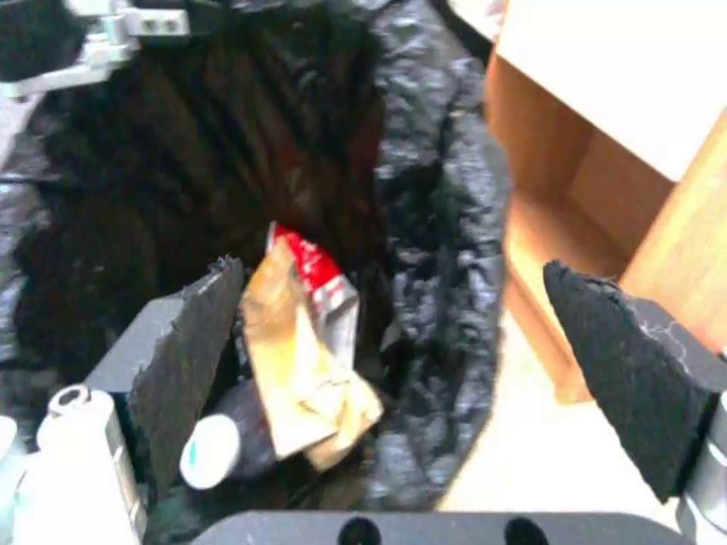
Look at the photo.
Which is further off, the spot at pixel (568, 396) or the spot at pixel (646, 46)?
The spot at pixel (568, 396) sits farther back.

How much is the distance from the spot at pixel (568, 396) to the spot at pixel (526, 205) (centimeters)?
About 31.1 centimeters apart.

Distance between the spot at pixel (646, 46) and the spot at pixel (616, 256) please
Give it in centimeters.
Approximately 29.7 centimeters.

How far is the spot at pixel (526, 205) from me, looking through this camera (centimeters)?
I'd say 72.3 centimeters.

